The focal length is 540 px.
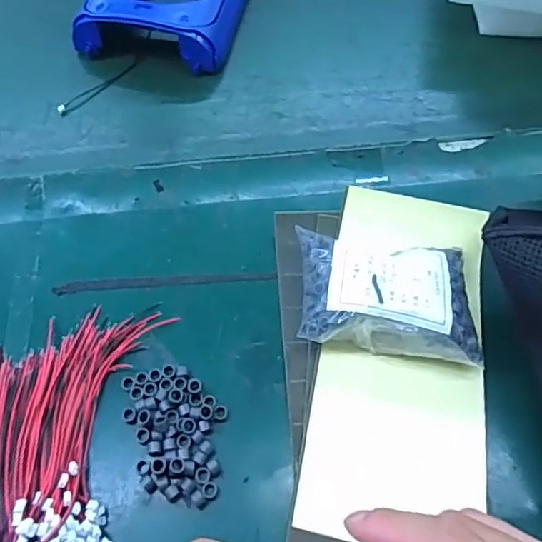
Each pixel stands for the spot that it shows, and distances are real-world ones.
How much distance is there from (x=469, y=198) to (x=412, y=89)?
5.90 inches

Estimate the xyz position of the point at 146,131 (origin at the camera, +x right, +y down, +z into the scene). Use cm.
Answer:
(-13.0, -14.6, 54.4)

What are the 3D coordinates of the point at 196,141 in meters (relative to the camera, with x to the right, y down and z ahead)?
(-0.076, -0.133, 0.534)

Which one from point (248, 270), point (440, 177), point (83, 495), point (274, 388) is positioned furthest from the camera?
point (440, 177)

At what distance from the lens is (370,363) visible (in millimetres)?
425

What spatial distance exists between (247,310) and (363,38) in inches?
14.75

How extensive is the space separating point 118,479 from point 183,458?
4.5 centimetres

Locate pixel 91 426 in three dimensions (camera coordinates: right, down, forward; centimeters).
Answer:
(-12.8, 10.9, 39.5)

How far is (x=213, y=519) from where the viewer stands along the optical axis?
0.374m

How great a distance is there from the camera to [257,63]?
1.940ft

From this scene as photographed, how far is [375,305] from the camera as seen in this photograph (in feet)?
1.270

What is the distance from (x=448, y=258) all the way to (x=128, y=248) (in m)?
0.265

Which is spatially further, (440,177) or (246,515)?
(440,177)

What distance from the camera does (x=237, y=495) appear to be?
0.382 m

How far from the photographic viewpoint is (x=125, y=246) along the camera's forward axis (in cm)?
46.8

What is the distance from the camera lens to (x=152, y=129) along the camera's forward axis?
1.790ft

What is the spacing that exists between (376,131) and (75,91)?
0.325 meters

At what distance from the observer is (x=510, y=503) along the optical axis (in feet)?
1.265

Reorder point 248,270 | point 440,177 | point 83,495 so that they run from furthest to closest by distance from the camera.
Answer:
point 440,177 > point 248,270 > point 83,495

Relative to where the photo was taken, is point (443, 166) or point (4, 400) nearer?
point (4, 400)

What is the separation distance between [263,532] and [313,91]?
1.371ft

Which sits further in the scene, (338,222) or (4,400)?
(338,222)

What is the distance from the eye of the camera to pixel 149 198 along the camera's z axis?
49.5 cm
